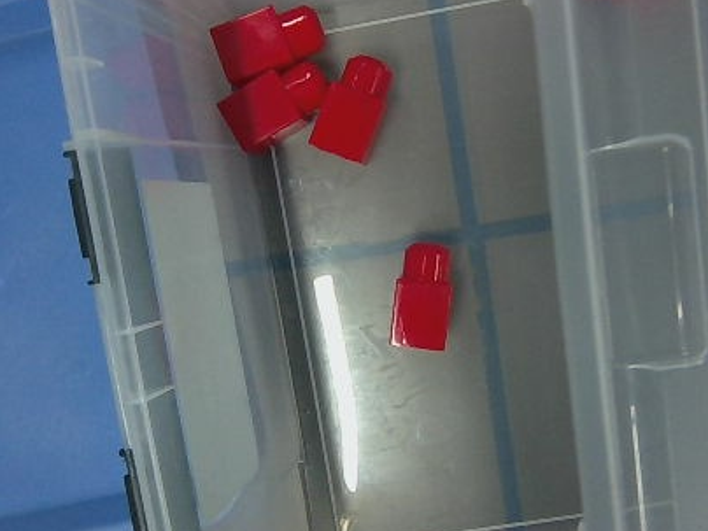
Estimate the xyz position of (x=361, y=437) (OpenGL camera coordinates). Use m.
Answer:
(0.005, -0.104, -0.496)

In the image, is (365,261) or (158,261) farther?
(365,261)

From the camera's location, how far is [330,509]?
503 millimetres

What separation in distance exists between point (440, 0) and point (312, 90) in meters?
0.088

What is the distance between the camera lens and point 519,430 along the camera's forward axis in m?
0.486

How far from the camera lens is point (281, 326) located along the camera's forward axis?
0.492 m

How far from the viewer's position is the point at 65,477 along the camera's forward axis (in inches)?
20.66

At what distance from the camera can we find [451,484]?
494mm

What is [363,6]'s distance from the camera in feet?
1.511

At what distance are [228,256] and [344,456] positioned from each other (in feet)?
0.491

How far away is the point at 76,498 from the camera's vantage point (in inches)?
20.70

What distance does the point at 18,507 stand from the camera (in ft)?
1.743

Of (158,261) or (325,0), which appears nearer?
(158,261)

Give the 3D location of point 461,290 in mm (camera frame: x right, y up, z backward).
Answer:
(63, -14, -478)

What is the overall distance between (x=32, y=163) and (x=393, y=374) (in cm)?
25.2

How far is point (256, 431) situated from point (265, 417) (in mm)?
15

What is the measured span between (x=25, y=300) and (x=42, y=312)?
0.043 ft

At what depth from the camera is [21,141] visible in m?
0.507

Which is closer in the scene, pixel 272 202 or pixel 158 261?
pixel 158 261

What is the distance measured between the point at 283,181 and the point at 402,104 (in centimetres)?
8.2

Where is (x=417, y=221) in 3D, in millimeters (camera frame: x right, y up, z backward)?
(37, 25, -475)
